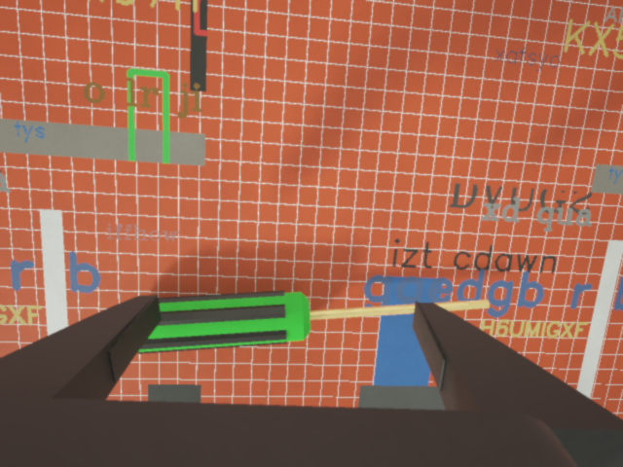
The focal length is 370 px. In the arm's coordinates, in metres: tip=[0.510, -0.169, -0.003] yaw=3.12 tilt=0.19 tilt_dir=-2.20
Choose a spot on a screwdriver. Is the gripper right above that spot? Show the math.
Screwdriver: at (252, 319)
Spot straight below the gripper: (284, 276)
Gap right in the picture ~ -0.013 m
Gap up in the picture ~ -0.011 m
Picture right, in the arm's axes = (cos(yaw), sin(yaw)) = (cos(3.12), sin(3.12)) = (-1.000, 0.022)
Picture up, in the arm's axes = (-sin(yaw), cos(yaw)) = (-0.022, -1.000)
Move = gap right * picture right + gap up * picture up = -0.013 * (-1.000, 0.022) + (-0.011) * (-0.022, -1.000) = (0.013, 0.011) m
Target = tip + move = (0.510, -0.169) + (0.013, 0.011) = (0.523, -0.158) m
Distance to move = sqrt(0.013**2 + 0.011**2) = 0.017 m
Lined up (within 0.02 m)? 0.017 < 0.02, so yes
